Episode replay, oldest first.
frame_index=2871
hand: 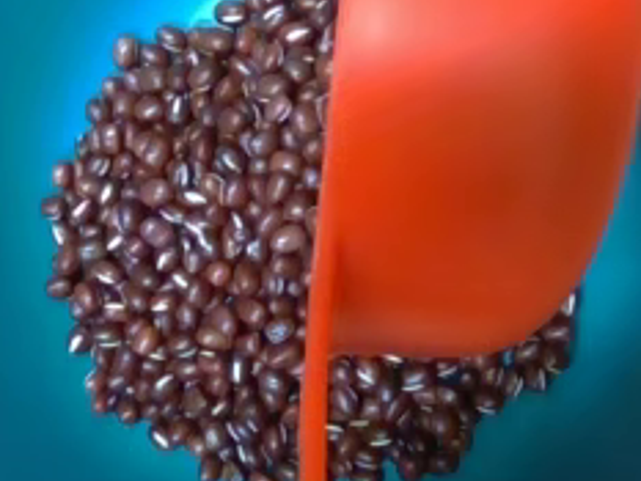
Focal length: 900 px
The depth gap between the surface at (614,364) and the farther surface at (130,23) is 4.1 centimeters.
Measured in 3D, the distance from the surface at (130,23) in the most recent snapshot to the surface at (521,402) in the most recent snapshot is 12.5 centimeters.
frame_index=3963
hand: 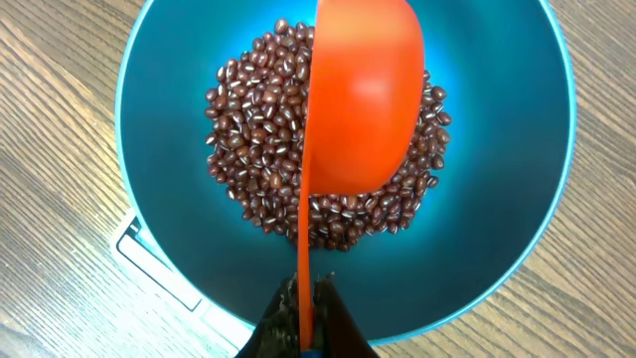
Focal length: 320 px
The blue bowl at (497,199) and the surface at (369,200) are 5.9 centimeters apart.
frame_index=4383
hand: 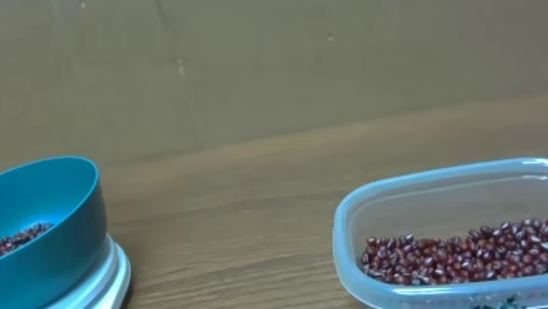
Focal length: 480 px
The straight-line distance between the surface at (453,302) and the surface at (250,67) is 42.2 centimeters.
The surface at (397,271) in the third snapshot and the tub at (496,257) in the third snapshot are 6.7 centimeters apart.
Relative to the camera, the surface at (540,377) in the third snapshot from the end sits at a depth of 18.5 centimeters.
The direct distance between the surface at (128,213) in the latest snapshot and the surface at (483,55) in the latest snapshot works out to 45.0 centimeters.
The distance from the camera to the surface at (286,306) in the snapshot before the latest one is 7.3 centimeters.
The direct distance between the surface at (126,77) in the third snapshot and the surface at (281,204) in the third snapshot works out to 28.7 centimeters.
